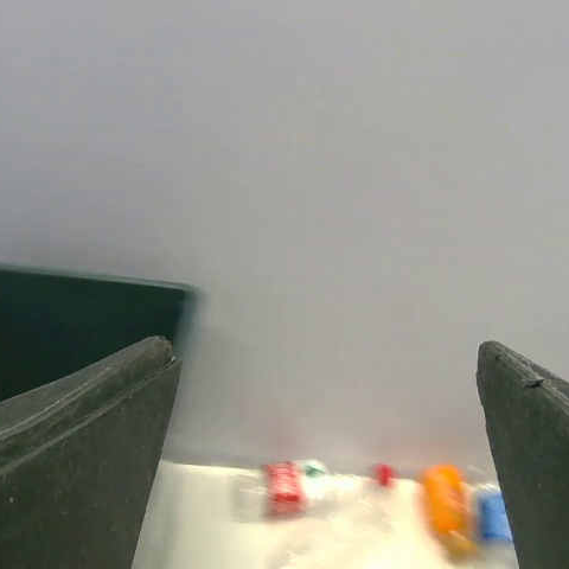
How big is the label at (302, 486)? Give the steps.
Actual span: about 8.3 cm
Opposite edges: (268, 490), (329, 484)
Span in the image = sqrt((329 - 268)^2 + (490 - 484)^2) = 61 px
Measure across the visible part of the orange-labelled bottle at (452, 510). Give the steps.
Actual span: about 6.1 cm
Opposite edges: (425, 517), (469, 507)
Span in the image = sqrt((469 - 425)^2 + (517 - 507)^2) = 45 px
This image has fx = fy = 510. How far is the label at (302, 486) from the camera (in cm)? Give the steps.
Distance from the camera = focal length * actual span / span in the image = 510 * 8.3 / 61 = 69.4 cm
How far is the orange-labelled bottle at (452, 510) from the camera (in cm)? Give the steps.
Distance from the camera = focal length * actual span / span in the image = 510 * 6.1 / 45 = 69.1 cm
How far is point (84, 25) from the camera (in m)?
0.449
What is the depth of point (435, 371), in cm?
67.9
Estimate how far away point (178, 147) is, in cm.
50.7
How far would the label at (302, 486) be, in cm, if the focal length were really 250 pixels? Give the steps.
Distance from the camera = focal length * actual span / span in the image = 250 * 8.3 / 61 = 34.0 cm
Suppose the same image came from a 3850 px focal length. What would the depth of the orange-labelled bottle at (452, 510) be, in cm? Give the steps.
Distance from the camera = focal length * actual span / span in the image = 3850 * 6.1 / 45 = 521.9 cm
